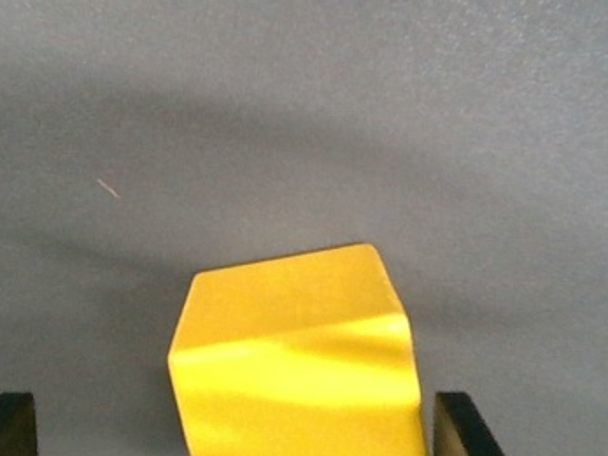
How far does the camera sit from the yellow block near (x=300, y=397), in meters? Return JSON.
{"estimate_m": 0.136}
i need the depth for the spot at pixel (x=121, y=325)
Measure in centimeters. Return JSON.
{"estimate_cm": 18.4}
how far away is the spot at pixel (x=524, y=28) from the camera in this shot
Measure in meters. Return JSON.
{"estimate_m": 0.170}
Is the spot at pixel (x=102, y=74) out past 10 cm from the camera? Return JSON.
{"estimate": true}
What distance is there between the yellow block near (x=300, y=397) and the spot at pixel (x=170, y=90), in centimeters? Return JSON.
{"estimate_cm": 8.2}
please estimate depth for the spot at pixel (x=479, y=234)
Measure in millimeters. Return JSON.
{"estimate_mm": 183}
